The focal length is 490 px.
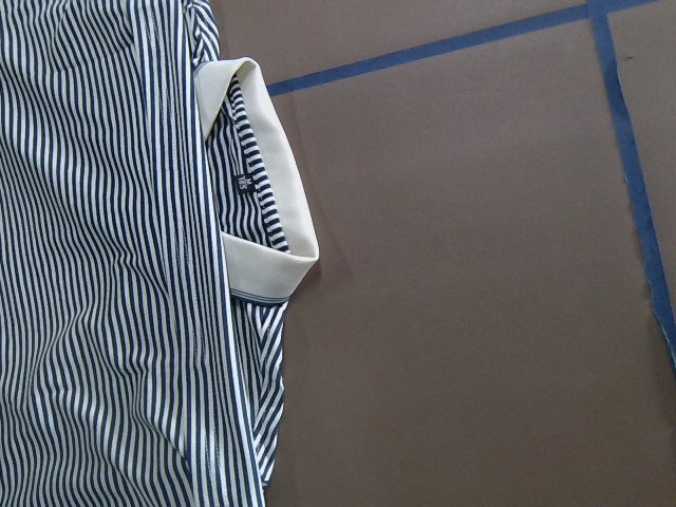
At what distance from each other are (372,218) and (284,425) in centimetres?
15.0

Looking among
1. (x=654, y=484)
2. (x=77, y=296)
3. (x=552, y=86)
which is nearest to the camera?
(x=654, y=484)

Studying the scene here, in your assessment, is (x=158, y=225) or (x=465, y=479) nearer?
(x=465, y=479)

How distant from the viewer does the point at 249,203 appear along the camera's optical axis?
0.345 meters

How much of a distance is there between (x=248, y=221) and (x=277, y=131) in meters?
0.066

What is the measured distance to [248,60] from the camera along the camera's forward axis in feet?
1.141

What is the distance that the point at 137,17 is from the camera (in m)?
0.372

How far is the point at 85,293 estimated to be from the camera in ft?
1.223

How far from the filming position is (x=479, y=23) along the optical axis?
32.7cm

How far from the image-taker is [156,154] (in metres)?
0.359

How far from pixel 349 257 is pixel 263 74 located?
0.153m

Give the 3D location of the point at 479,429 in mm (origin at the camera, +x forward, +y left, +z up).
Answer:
(295, -84, -107)

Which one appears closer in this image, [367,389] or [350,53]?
[367,389]

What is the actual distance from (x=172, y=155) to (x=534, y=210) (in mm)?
253

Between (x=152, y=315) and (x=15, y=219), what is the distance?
0.157 meters

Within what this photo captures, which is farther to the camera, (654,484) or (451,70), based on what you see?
(451,70)

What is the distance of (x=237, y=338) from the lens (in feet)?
1.078

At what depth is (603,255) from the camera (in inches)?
11.44

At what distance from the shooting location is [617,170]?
0.295 m

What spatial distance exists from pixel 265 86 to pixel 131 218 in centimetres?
13.9

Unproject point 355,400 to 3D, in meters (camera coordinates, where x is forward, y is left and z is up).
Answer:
(0.316, -0.010, -0.096)

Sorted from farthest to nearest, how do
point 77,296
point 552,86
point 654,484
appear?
1. point 77,296
2. point 552,86
3. point 654,484

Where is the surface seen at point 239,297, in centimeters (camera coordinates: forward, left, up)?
(33.5, 6.9, -3.1)
